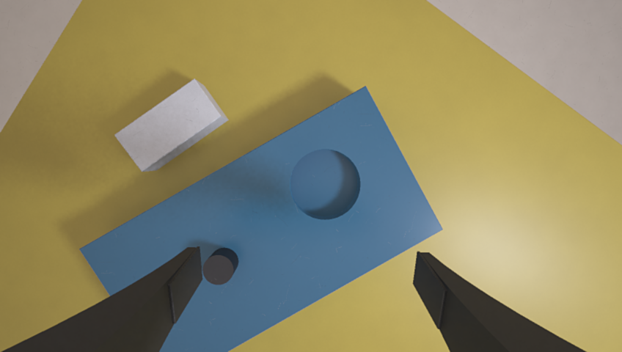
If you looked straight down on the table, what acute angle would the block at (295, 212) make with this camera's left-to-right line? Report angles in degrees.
Roughly 30 degrees.

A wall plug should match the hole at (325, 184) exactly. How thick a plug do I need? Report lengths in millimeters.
Roughly 45 mm.

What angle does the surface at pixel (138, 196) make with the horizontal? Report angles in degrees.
Roughly 0 degrees.

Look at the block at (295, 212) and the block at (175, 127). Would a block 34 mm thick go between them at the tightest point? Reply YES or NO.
NO.

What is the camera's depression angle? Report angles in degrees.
Roughly 86 degrees.

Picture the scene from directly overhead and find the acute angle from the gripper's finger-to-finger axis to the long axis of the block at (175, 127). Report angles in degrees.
Roughly 36 degrees.

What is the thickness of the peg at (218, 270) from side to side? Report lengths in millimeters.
Roughly 18 mm.

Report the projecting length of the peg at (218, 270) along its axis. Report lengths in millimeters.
Roughly 14 mm.

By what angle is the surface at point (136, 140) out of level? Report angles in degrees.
Roughly 0 degrees.

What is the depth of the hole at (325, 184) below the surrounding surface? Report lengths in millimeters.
Roughly 10 mm.

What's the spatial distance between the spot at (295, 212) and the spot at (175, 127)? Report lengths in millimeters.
Roughly 93 mm.

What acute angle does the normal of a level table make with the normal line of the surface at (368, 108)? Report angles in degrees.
Roughly 0 degrees.

